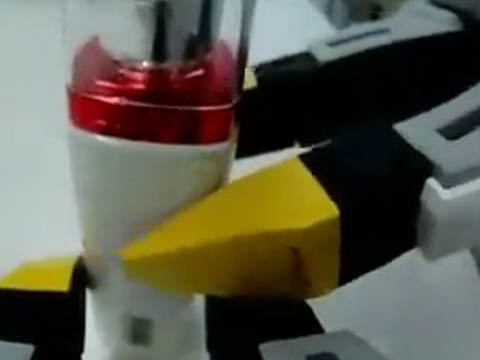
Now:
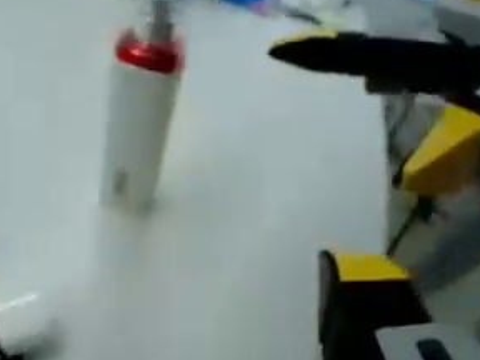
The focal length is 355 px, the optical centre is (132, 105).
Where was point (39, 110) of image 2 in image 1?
out of view
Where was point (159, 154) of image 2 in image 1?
hidden
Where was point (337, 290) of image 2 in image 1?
on the gripper
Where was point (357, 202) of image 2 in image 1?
hidden
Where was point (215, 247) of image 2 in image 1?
hidden
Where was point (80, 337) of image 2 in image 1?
out of view
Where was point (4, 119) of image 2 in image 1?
out of view
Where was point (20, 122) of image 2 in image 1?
out of view
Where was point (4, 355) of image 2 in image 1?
out of view
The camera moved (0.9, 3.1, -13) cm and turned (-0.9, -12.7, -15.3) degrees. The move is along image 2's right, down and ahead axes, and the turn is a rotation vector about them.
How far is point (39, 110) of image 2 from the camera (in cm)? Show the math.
In image 1: out of view, so can't triangulate
Depth ≈ 35.4 cm
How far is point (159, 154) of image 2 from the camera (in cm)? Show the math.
In image 1: hidden, so can't triangulate
Depth ≈ 23.8 cm
